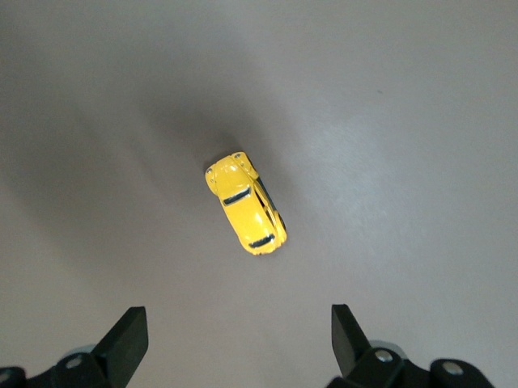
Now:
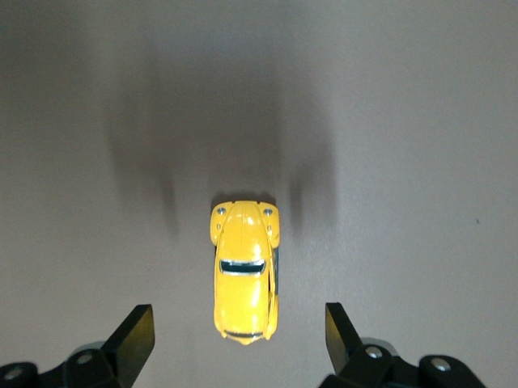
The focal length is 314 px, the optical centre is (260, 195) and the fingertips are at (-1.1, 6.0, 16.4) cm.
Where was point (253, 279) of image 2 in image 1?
[247, 200]
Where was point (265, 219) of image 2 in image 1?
[237, 161]
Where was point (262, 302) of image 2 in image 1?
[261, 212]
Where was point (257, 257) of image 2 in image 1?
[244, 186]
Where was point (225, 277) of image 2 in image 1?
[229, 208]
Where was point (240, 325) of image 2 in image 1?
[255, 233]
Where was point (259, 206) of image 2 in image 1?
[231, 156]
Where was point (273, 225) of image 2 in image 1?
[245, 162]
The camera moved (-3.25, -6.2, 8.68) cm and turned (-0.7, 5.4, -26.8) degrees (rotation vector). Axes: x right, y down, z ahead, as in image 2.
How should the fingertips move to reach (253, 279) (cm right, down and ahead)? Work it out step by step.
Match in image 1: (247, 200)
Lens distortion: small
Without the rotation = (247, 200) rotated by (0.7, -5.4, 26.8) degrees = (218, 183)
Parallax in y = 183 - 279 = -96 px
Pixels from centre = 183 - 195 = -12 px
Depth = (focal length × move down - pixels from centre × move ahead) / parallax = (314 × (-6.2) - (-12) × 8.68) / (-96) = (-1946.8 - (-104.16)) / (-96) = -1842.64 / (-96) = 19.2 cm
Right of the camera = (x - centre x) × depth / focal length = (253 - 260) × 19.2 / 314 = -0.4 cm
Down from the camera = (y - centre y) × depth / focal length = (279 - 195) × 19.2 / 314 = 5.1 cm
Offset = (right, down, depth) - fingertips = (-0.4, 5.1, 19.2) - (-1.1, 6.0, 16.4) = (0.7, -0.9, 2.8) cm
Between the fingers? no
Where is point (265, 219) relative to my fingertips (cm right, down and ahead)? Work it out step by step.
Match in image 1: (237, 161)
Lens distortion: small
Without the rotation = (237, 161) rotated by (0.7, -5.4, 26.8) degrees = (227, 143)
Parallax in y = 143 - 219 = -76 px
Pixels from centre = 143 - 195 = -52 px
Depth = (focal length × move down - pixels from centre × move ahead) / parallax = (314 × (-6.2) - (-52) × 8.68) / (-76) = (-1946.8 - (-451.36)) / (-76) = -1495.44 / (-76) = 19.7 cm
Right of the camera = (x - centre x) × depth / focal length = (265 - 260) × 19.7 / 314 = 0.3 cm
Down from the camera = (y - centre y) × depth / focal length = (219 - 195) × 19.7 / 314 = 1.5 cm
Offset = (right, down, depth) - fingertips = (0.3, 1.5, 19.7) - (-1.1, 6.0, 16.4) = (1.4, -4.5, 3.3) cm
Between the fingers? no
